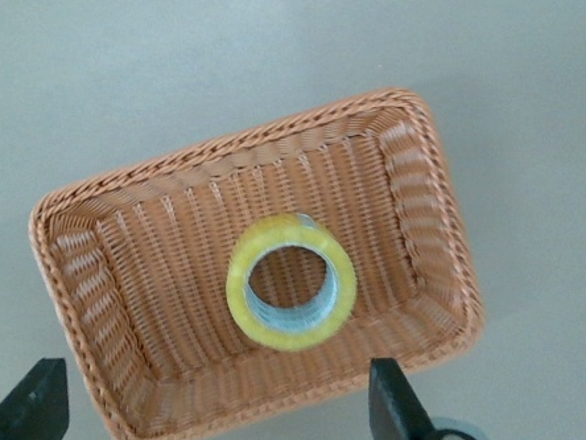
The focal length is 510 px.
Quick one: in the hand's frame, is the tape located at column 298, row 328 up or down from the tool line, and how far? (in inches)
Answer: You'd move 3.7 in down.
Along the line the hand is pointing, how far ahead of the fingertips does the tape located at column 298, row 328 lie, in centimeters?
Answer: Roughly 27.4 cm ahead of the tips.
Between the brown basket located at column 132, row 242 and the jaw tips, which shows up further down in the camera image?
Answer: The jaw tips are further down in the camera image.
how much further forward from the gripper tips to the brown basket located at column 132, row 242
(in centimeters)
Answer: 30.9 cm ahead.
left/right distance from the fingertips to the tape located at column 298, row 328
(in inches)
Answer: My estimate is 2.0 in to the right.
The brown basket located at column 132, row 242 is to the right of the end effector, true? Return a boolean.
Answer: False
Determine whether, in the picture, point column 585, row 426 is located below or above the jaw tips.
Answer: Point column 585, row 426 appears below the jaw tips in the picture.
